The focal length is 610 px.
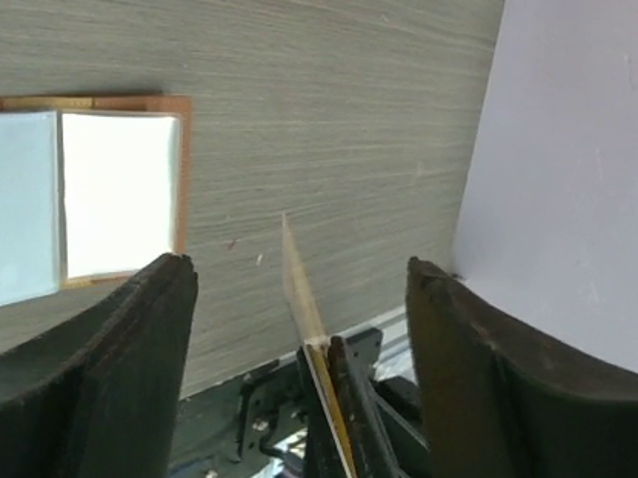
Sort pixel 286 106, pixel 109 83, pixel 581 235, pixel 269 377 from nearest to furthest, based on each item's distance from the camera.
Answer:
pixel 109 83
pixel 286 106
pixel 269 377
pixel 581 235

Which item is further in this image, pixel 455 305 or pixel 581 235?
pixel 581 235

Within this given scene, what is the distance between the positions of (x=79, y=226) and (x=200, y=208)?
0.10 meters

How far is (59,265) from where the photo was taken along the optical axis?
31.1 centimetres

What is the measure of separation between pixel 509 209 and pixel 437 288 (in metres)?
0.65

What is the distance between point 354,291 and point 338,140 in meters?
0.16

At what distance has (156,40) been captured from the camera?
0.33 m

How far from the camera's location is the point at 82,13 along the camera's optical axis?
0.29 meters

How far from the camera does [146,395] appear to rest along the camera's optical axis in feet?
0.35

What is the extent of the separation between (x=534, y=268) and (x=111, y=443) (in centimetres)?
69.8

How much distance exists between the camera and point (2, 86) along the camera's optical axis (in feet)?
0.89

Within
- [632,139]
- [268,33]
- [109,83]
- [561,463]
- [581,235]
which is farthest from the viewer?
[581,235]

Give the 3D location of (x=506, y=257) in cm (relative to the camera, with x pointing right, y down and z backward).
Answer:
(22.9, 2.2, -74.3)

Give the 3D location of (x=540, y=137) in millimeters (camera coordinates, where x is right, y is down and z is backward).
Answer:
(255, -117, -691)

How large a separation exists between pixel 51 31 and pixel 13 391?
10.15 inches

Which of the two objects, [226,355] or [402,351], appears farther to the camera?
[402,351]

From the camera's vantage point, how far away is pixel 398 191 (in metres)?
0.60

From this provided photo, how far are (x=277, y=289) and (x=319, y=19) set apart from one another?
21.2 cm

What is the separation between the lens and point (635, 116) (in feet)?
2.06

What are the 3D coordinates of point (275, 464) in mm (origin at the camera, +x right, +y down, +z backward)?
(-40, 206, -568)

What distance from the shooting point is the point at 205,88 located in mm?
364

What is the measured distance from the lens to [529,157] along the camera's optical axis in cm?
70.2

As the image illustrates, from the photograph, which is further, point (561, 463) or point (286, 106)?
point (286, 106)
